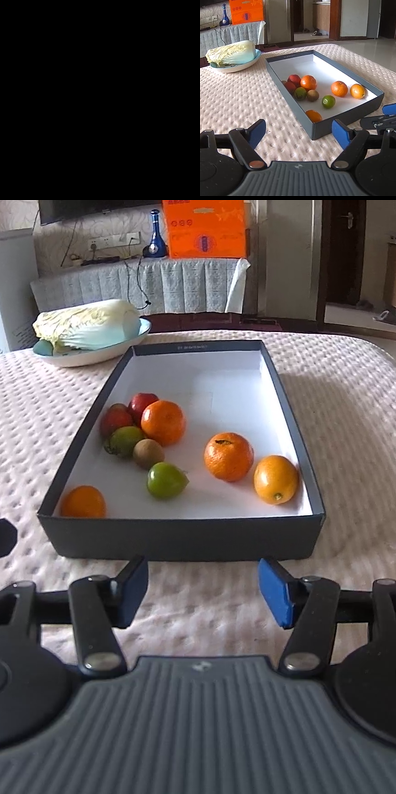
Question: Depth-wise, the napa cabbage at <232, 55> or the dark grey box at <345, 116>: which comes first?
Answer: The dark grey box

Question: What's the distance between the dark grey box at <345, 116> and pixel <340, 37>?
Answer: About 2.82m

Question: pixel <373, 47> further from lens than pixel <265, 41>
Answer: Yes

Question: Using depth, how far is the napa cabbage at <232, 55> from pixel <311, 10>?
Answer: About 3.50m

